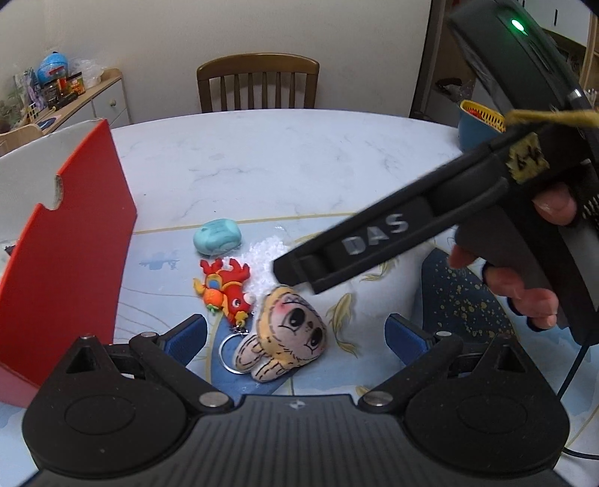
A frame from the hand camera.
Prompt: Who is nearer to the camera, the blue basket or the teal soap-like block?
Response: teal soap-like block

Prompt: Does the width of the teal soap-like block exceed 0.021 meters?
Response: Yes.

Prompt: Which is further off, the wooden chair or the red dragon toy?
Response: wooden chair

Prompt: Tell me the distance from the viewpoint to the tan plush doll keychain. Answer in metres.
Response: 0.147

